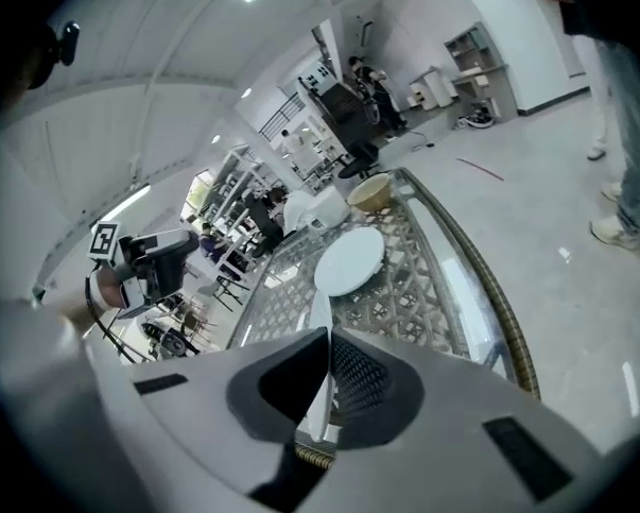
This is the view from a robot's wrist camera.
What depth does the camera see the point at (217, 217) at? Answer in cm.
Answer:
Estimated at 325.1 centimeters.
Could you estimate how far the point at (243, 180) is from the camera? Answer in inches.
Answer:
The camera is 100.8 inches from the point at (243, 180).
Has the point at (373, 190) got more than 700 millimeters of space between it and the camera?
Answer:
Nope.
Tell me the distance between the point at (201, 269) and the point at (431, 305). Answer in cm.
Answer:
693.8 centimeters
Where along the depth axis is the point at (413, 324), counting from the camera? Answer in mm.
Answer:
Its depth is about 164 millimeters.
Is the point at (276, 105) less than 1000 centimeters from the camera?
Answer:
Yep.
